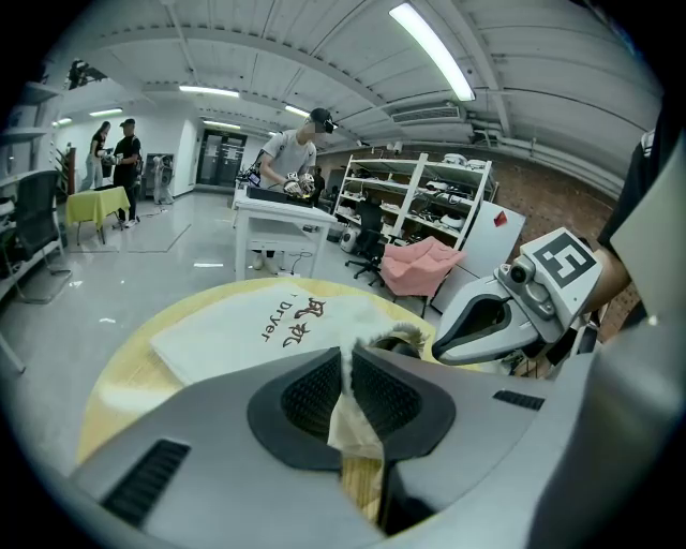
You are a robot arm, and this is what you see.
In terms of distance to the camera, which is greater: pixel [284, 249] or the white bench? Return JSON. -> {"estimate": "pixel [284, 249]"}
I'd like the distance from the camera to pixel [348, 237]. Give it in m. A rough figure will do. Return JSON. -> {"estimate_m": 3.3}
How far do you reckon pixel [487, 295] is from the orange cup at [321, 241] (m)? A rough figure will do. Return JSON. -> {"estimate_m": null}
